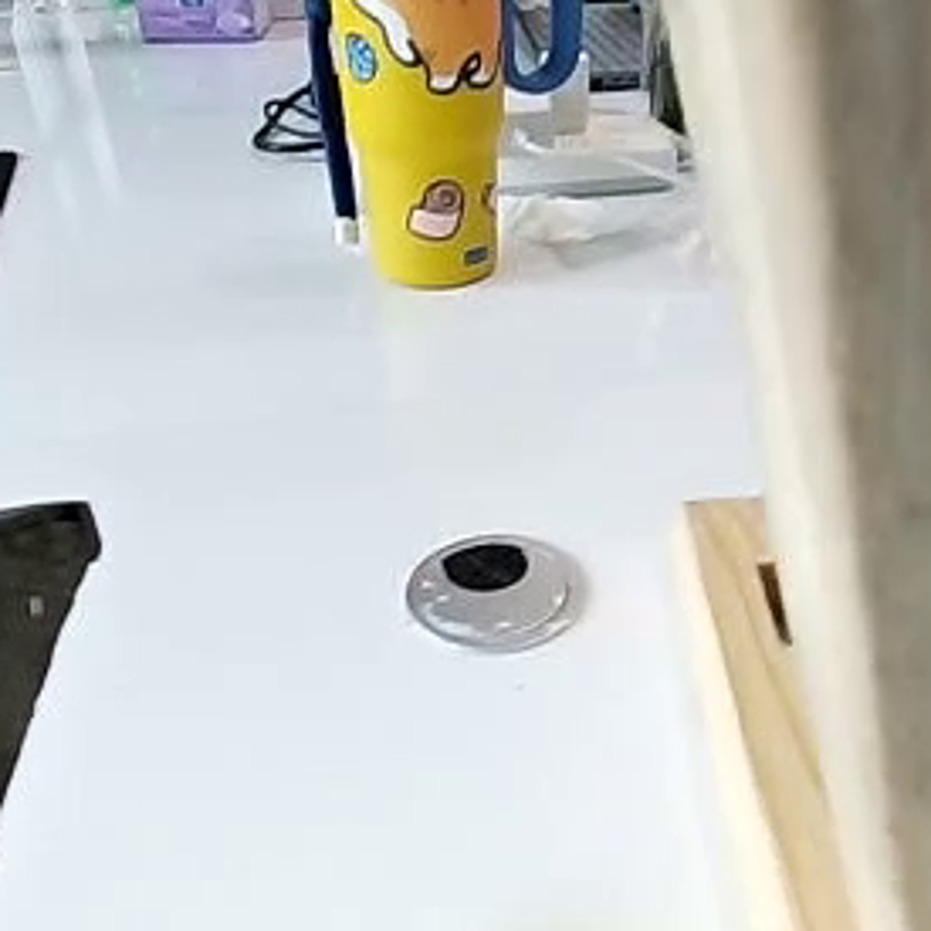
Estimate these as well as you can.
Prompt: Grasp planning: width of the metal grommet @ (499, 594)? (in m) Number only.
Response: 0.052

